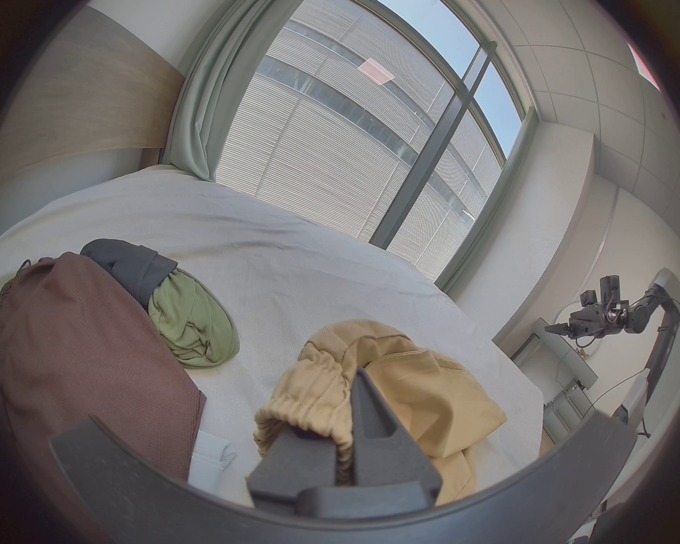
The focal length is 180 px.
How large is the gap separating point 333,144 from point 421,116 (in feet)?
2.620

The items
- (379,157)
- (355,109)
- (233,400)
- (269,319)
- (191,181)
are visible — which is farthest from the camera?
(379,157)

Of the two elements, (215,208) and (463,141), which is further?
(463,141)

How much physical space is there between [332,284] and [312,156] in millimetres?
941

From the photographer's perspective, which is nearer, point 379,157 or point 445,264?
point 379,157

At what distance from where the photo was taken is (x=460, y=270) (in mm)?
1784

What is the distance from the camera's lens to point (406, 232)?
1507mm

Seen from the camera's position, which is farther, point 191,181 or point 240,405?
point 191,181

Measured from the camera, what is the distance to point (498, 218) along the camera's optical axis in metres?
1.562

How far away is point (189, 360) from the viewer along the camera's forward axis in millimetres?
157

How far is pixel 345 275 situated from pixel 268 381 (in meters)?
0.439

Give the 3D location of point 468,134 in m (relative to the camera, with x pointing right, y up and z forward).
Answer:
(1.159, 1.242, 1.190)

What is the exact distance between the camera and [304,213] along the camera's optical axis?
4.001ft

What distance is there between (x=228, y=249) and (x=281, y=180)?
33.29 inches

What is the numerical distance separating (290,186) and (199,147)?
576mm

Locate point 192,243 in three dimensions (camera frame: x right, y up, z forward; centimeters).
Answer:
(-31.3, 6.2, 32.3)

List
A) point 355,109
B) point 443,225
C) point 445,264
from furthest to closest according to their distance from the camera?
point 445,264
point 443,225
point 355,109

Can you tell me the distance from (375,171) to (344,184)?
26.5 centimetres

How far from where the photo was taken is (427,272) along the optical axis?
1.883 meters

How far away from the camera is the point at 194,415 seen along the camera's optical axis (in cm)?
11.4

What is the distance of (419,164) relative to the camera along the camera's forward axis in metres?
1.269

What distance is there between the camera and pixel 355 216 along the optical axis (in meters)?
1.384

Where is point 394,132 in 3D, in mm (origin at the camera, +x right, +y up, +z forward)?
(404, 1026, 1112)
